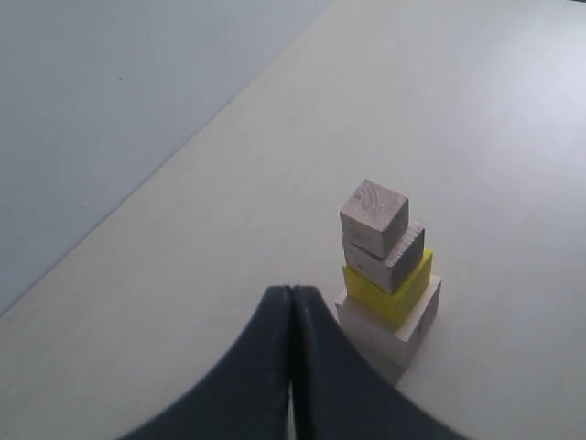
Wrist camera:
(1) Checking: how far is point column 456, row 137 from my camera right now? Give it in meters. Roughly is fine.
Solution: 0.68 meters.
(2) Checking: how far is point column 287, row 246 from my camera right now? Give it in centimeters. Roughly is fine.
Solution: 62 centimeters.
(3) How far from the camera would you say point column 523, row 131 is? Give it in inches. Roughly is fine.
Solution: 26 inches.
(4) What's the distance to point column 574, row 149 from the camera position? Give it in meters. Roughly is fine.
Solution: 0.62 meters.
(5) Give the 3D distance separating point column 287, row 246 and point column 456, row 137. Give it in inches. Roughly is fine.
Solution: 12 inches.
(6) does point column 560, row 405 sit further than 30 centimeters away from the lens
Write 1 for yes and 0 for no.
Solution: 1
